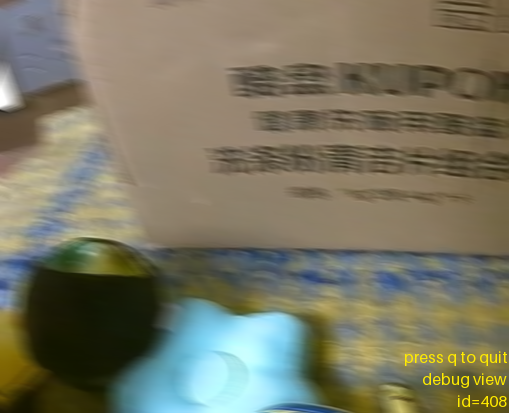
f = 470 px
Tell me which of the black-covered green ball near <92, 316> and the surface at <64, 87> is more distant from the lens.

The surface at <64, 87>.

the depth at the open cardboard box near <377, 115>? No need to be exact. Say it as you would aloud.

Sixteen centimetres.

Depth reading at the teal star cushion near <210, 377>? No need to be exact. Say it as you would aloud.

Fifteen centimetres.

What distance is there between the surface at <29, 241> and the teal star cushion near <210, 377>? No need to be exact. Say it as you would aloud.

Nineteen centimetres.

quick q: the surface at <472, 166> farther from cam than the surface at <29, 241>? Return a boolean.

False

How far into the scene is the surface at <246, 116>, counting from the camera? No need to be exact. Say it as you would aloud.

Eighteen centimetres.

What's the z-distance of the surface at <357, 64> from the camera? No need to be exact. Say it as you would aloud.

Fifteen centimetres.

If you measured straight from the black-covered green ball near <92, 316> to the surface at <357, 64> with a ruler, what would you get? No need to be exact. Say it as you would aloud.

Twelve centimetres.

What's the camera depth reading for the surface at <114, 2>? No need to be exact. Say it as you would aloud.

Sixteen centimetres.

